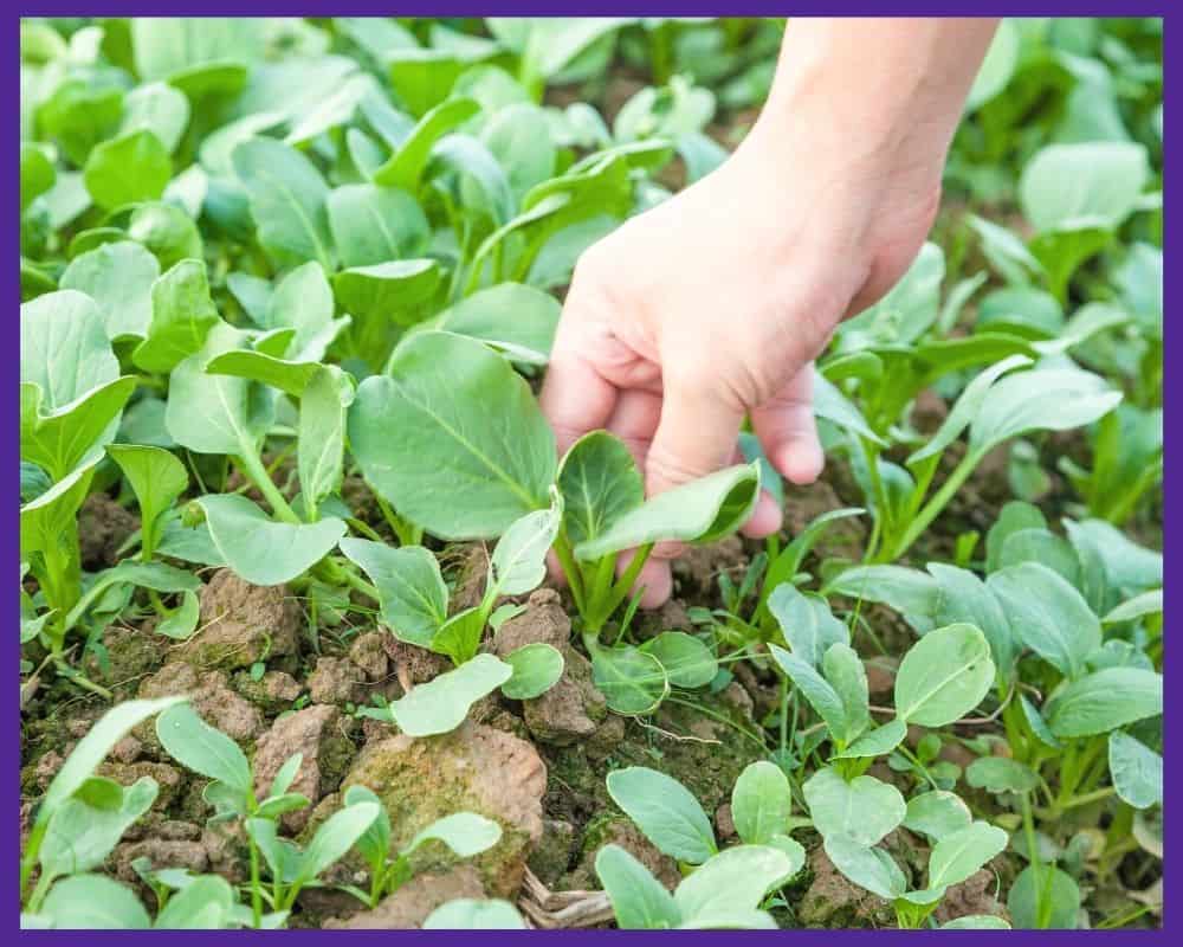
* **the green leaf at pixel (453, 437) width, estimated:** 5.4cm
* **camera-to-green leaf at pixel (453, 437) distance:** 68.1cm
